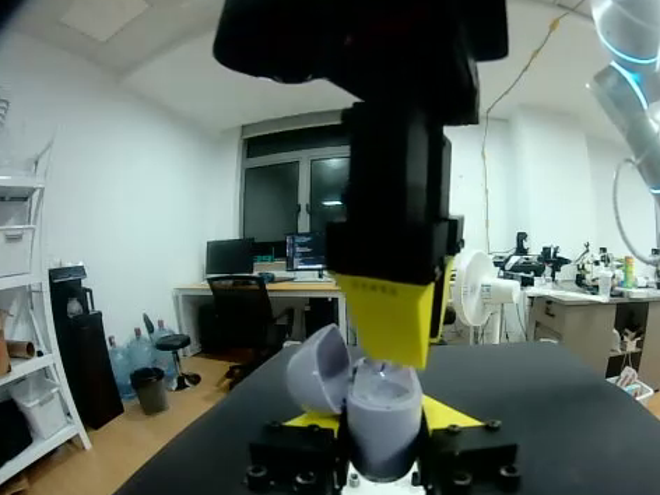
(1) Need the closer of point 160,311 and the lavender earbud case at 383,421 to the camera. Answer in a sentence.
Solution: The lavender earbud case at 383,421 is nearer the lens.
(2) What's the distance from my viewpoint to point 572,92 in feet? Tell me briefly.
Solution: Close to 5.7 ft.
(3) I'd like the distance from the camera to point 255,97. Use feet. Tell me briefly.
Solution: Roughly 8.5 ft from the viewpoint.
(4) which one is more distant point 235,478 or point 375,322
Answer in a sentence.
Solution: That's point 235,478.
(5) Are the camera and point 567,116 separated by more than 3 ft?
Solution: yes
